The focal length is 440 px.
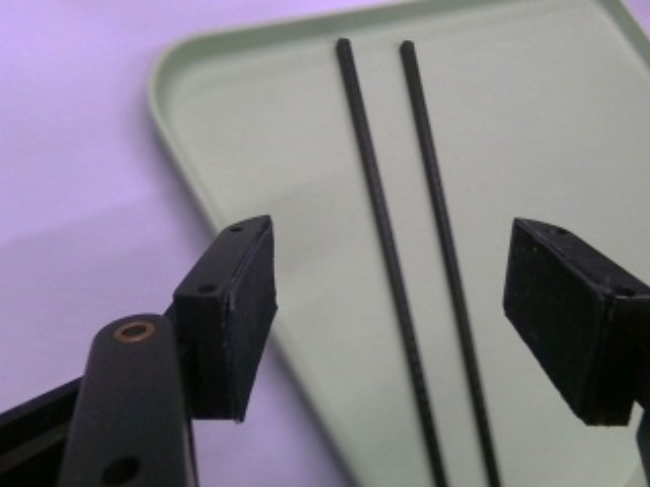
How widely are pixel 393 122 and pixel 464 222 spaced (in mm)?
59

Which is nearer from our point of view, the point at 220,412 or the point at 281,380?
the point at 220,412

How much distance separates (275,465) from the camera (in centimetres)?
14.6

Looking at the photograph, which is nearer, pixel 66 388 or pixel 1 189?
pixel 66 388

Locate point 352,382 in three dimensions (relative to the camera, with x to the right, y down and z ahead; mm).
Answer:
(10, 51, 161)

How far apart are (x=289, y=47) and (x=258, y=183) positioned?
0.241 ft

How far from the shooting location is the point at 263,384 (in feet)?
0.51

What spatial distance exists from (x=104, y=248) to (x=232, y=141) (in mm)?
62

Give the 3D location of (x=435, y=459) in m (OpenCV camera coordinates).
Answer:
(0.041, 0.080, 0.161)

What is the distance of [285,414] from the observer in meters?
0.15

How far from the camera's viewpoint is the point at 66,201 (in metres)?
0.15

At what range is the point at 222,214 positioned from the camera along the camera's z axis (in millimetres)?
165

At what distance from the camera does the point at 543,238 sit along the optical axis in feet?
0.30

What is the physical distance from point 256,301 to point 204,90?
4.74 inches

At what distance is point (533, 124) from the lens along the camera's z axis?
256mm

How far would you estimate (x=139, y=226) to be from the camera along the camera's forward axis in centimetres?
15.8

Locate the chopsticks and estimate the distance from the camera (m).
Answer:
[437, 203], 0.204 m

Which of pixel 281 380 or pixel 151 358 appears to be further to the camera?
pixel 281 380

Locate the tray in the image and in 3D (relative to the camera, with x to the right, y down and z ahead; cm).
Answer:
(567,122), at (15.4, -7.7, 27.1)
